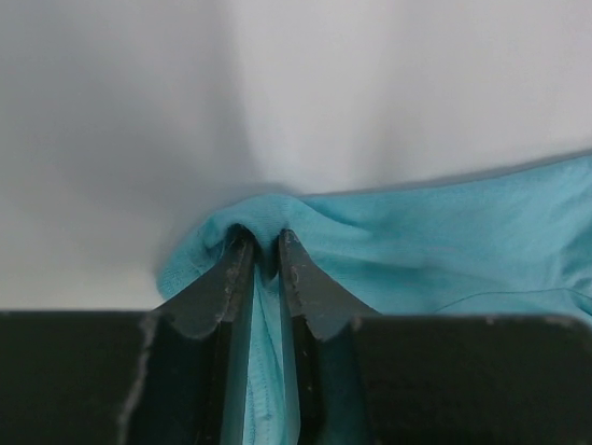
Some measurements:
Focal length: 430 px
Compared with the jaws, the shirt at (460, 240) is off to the right.
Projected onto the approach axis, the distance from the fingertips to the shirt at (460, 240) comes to 1.8 cm.
